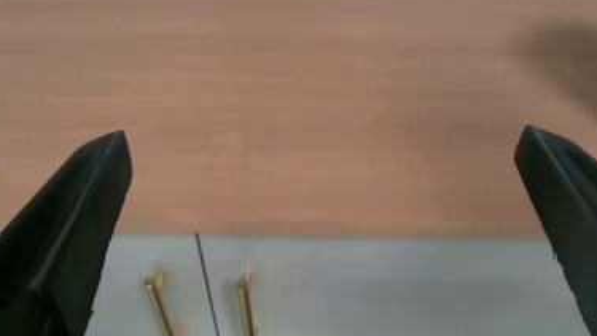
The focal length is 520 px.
the spot at pixel 48,62 camera depth (millimetres):
564
depth to the spot at pixel 355,43 (millimetres):
599
the spot at pixel 263,228 depth estimate (millimetres):
400
closer one (the spot at pixel 260,239, the spot at pixel 153,137):
spot at pixel 260,239
the spot at pixel 505,168 distance to camera (millimetres):
447
depth to the spot at pixel 190,285 (millimetres):
470
Distance (the spot at pixel 505,168, the spot at pixel 153,137) (millimetres):
312
